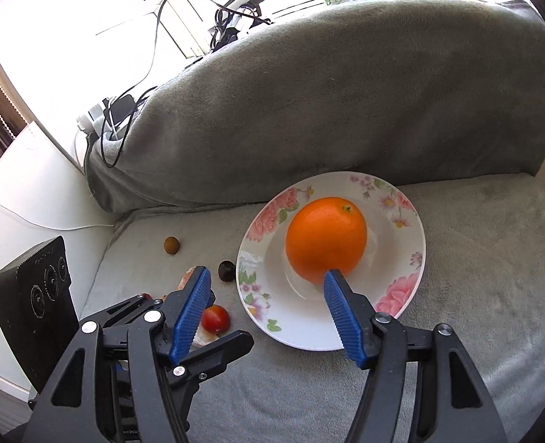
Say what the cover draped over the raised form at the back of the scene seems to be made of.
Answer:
It seems to be made of soft grey fabric.
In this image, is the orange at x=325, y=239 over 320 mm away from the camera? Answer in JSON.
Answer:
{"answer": false}
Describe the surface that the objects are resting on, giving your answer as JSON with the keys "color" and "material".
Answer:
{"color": "grey", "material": "fabric"}
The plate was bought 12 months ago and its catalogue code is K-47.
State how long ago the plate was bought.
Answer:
12 months ago
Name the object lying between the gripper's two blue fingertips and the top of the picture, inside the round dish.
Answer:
An orange
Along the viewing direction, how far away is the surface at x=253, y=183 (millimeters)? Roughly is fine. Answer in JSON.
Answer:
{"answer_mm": 286}
